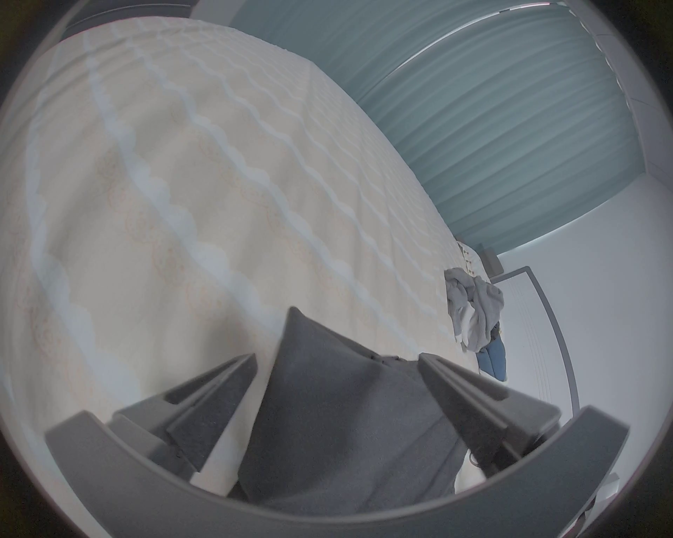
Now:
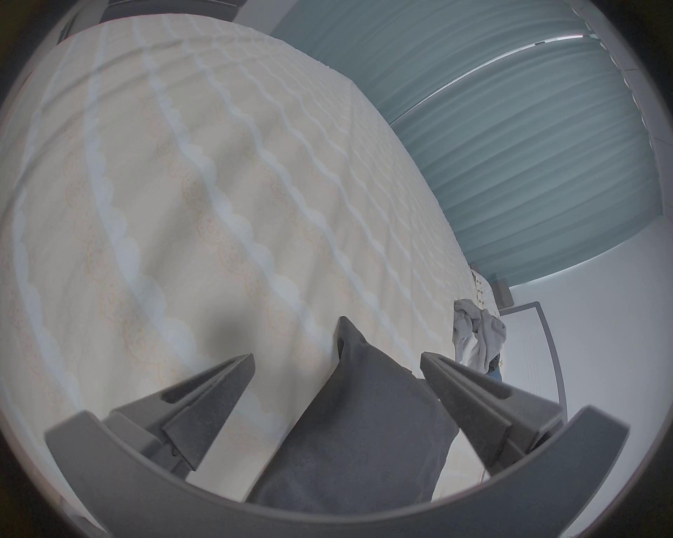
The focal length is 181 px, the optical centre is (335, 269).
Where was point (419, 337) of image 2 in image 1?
[409, 312]
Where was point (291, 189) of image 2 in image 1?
[226, 147]
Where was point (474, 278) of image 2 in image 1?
[461, 249]
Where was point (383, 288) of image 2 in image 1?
[357, 255]
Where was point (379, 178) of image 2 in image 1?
[343, 143]
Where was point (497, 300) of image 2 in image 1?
[487, 269]
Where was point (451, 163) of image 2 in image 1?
[425, 136]
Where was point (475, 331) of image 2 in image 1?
[471, 300]
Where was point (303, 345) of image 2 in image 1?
[241, 332]
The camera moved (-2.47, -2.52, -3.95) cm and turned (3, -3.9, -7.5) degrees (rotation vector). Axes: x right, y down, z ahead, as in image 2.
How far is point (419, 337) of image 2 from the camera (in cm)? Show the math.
Match in image 1: (409, 312)
Lens distortion: too large to triangulate
Estimated depth ≈ 25.7 cm
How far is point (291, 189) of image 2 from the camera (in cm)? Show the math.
Match in image 1: (226, 147)
Lens distortion: too large to triangulate
Estimated depth ≈ 17.1 cm
